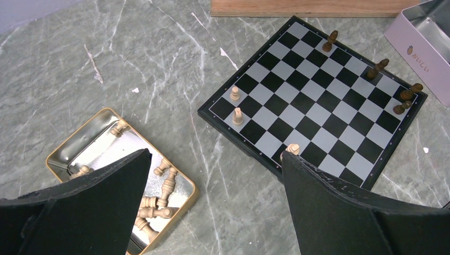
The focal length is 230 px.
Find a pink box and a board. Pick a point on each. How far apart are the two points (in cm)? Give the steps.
Pink box: at (407, 38), depth ~ 41.9 cm
Board: at (311, 103), depth ~ 38.3 cm
Gap in the image plane ~ 22.9 cm
Depth gap = 41.9 - 38.3 = 3.6 cm
Total distance = sqrt(gap in the image plane**2 + depth gap**2) = sqrt(22.9**2 + 3.6**2) = 23.2 cm
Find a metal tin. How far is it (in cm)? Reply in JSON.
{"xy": [93, 148], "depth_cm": 36.7}
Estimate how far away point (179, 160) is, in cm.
36.5
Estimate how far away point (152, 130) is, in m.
0.384
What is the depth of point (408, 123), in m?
0.372
